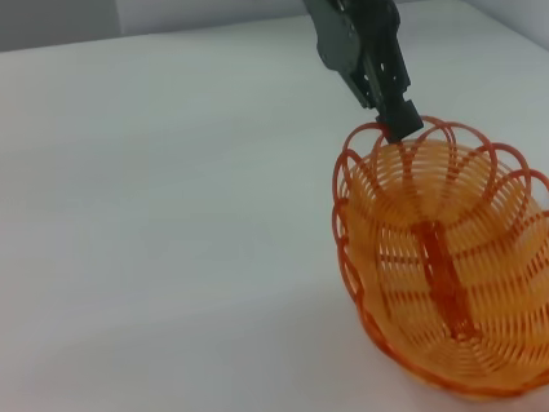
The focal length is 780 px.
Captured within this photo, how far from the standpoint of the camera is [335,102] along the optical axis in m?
0.681

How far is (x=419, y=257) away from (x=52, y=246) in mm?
234

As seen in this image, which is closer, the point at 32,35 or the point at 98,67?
the point at 98,67

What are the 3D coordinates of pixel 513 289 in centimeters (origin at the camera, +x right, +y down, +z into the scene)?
(12.4, 4.4, 40.2)

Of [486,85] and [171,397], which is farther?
[486,85]

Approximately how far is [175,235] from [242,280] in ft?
0.226

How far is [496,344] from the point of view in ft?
1.277

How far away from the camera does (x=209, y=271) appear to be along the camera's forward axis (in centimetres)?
47.4

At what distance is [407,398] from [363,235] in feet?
0.287

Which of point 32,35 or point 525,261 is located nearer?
point 525,261

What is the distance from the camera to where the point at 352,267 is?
40.0 centimetres

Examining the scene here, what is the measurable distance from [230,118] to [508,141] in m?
0.230

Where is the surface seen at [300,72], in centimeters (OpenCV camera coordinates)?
(2.5, -12.8, 74.7)

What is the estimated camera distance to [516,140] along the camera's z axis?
1.965 ft

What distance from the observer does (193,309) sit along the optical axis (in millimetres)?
444

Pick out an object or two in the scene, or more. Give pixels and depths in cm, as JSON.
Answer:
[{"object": "basket", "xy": [459, 264], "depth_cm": 42.0}]

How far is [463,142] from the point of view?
602mm

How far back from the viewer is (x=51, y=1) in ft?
3.457
